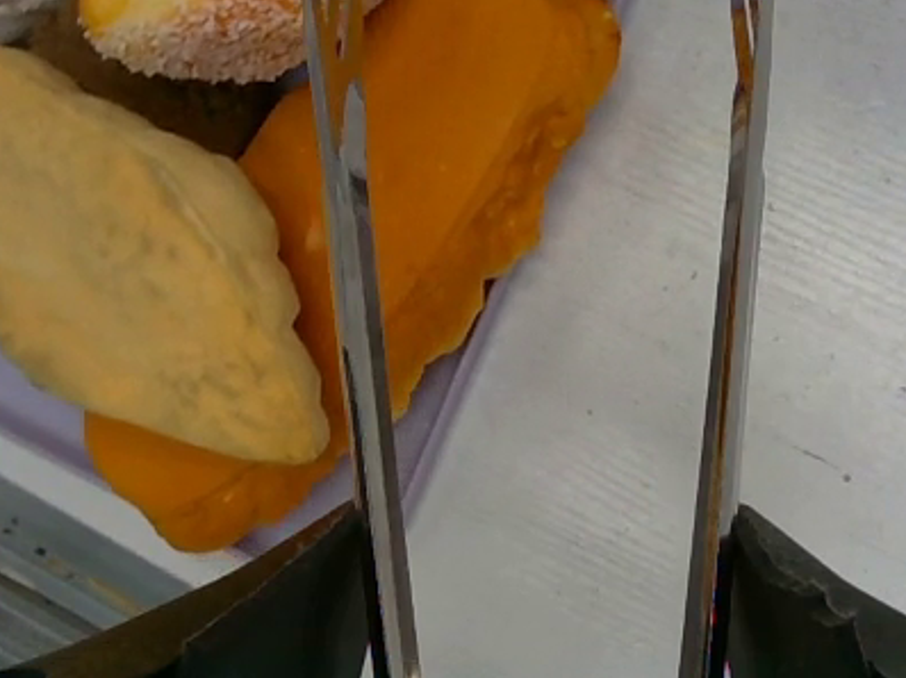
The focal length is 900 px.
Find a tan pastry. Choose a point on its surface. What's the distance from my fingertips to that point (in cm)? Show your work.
Where the fingertips would meet: at (547, 522), depth: about 14.9 cm
Tan pastry: at (108, 249), depth: about 23.6 cm
Forward = object depth - fingertip depth = 23.6 - 14.9 = 8.7 cm
Right of the fingertips: about -12.1 cm
Down from the fingertips: about -6.3 cm
Total distance = sqrt(forward^2 + right^2 + down^2) = sqrt(8.7^2 + (-12.1)^2 + (-6.3)^2) = 16.2 cm
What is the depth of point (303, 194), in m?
0.276
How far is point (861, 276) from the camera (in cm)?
29.4
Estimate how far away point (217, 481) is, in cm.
28.6
